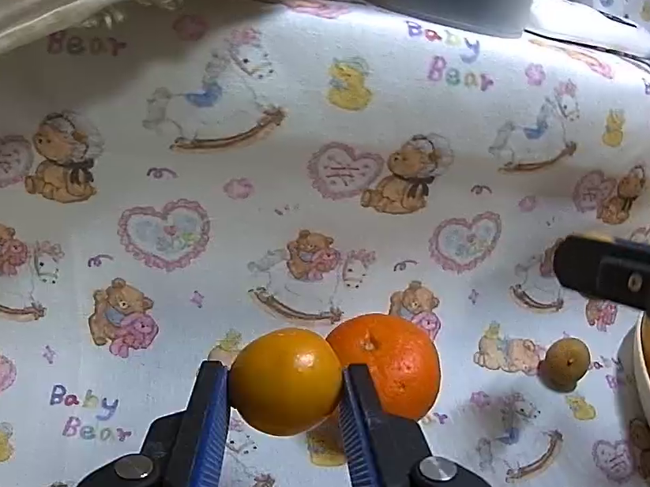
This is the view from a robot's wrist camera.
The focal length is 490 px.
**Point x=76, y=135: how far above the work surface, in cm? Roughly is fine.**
10 cm.

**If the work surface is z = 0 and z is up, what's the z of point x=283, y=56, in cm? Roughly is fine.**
13 cm.

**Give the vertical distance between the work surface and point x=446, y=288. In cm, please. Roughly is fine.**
3 cm.

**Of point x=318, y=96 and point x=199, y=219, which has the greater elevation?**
Point x=318, y=96.

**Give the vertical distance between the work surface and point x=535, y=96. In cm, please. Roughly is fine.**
12 cm.

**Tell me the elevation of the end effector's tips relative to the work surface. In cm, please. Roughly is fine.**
6 cm.

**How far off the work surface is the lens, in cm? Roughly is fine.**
16 cm.

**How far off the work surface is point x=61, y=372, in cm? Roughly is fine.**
0 cm.

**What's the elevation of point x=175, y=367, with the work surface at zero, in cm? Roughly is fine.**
0 cm.

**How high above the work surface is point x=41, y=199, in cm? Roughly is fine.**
7 cm.

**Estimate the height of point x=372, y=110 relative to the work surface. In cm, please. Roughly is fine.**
11 cm.

